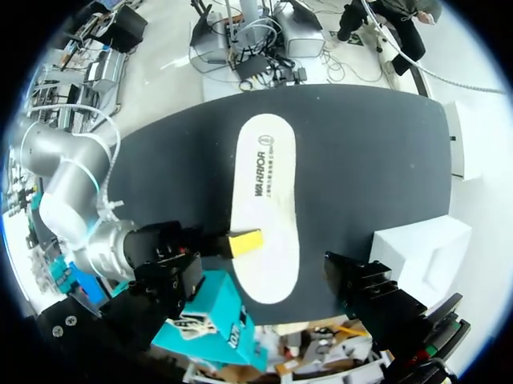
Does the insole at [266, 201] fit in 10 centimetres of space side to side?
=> yes
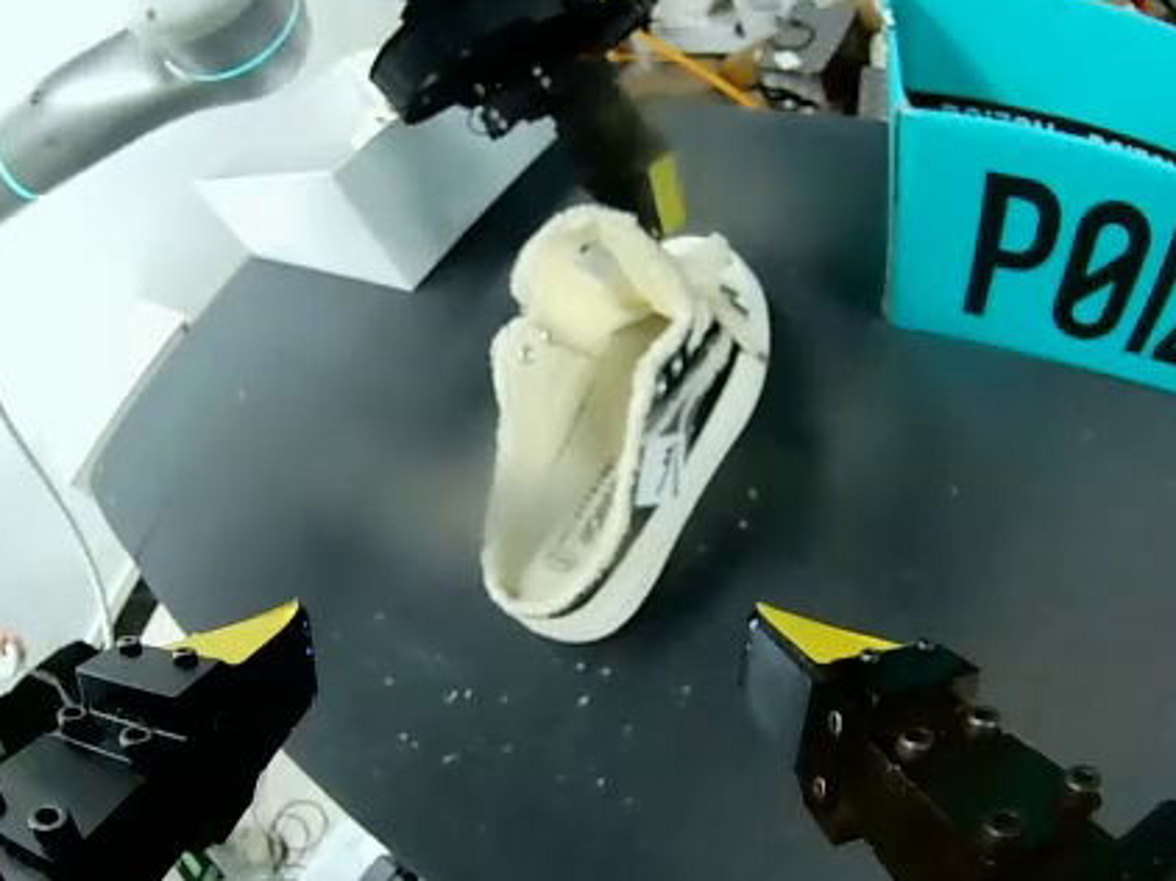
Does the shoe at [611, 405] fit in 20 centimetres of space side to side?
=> yes
